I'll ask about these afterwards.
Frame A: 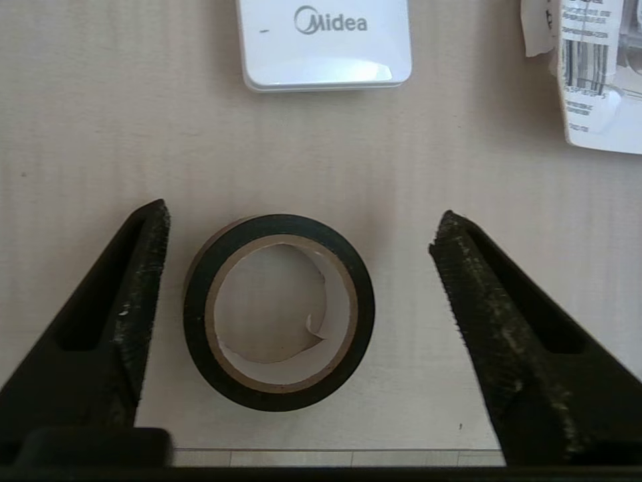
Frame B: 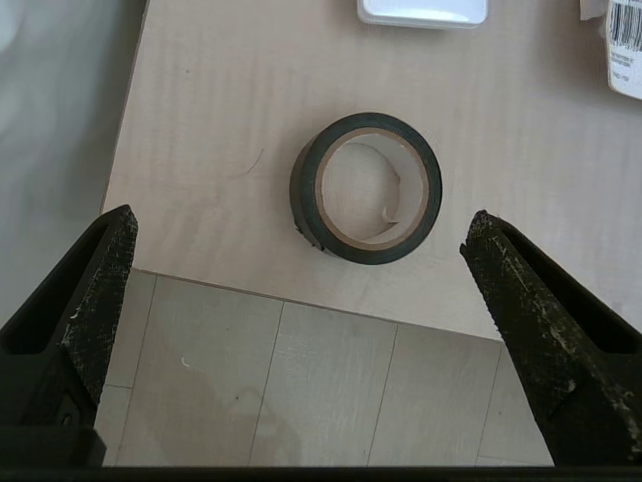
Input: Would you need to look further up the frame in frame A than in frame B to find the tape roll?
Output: no
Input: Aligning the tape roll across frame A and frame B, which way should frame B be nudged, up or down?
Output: down
